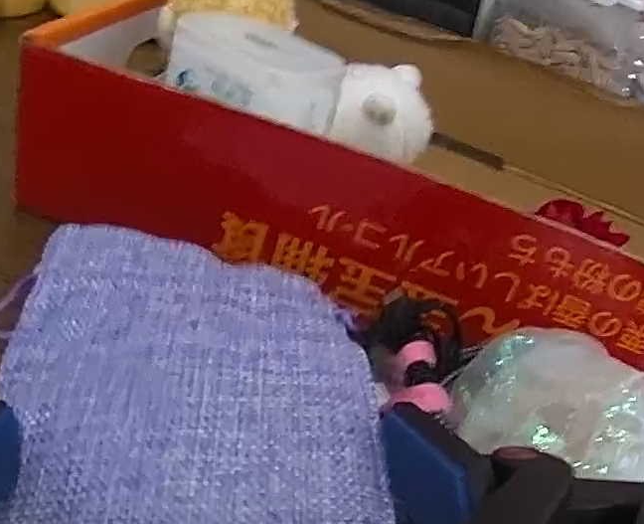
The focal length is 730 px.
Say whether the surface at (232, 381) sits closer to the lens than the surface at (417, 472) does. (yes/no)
no
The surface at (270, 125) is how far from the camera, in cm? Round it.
23 centimetres
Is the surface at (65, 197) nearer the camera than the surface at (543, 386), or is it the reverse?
the surface at (543, 386)
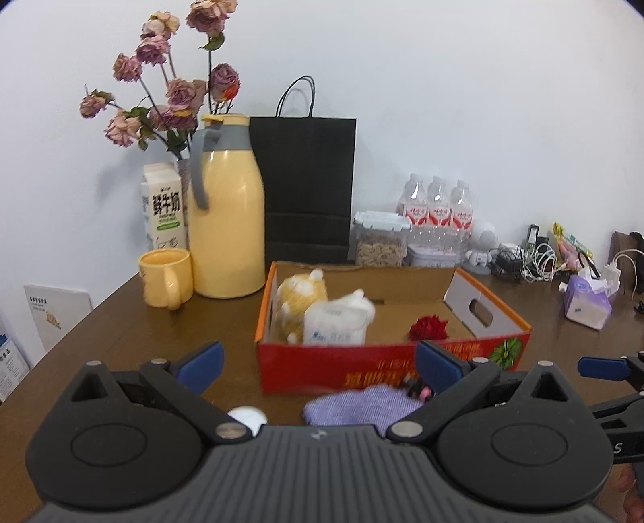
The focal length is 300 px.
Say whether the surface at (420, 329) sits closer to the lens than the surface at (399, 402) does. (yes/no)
no
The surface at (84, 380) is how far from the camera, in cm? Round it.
7 centimetres
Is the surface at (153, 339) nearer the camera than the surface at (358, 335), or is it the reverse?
the surface at (358, 335)
